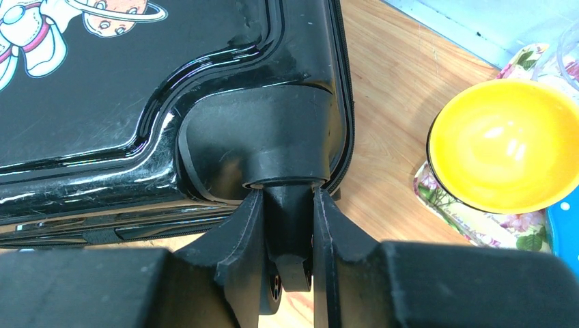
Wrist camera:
### What's the z-distance of the surface at x=203, y=192 from the camera in millimetres? Reply in plain English.
From the lens, the surface at x=203, y=192 is about 133 millimeters away.

### What's the z-distance of the surface at x=177, y=57 from the camera in millimetres? Reply in plain English.
From the lens, the surface at x=177, y=57 is about 135 millimeters away.

### What's the z-distance of the surface at x=539, y=237 from the camera in millimetres? Reply in plain English.
From the lens, the surface at x=539, y=237 is about 287 millimeters away.

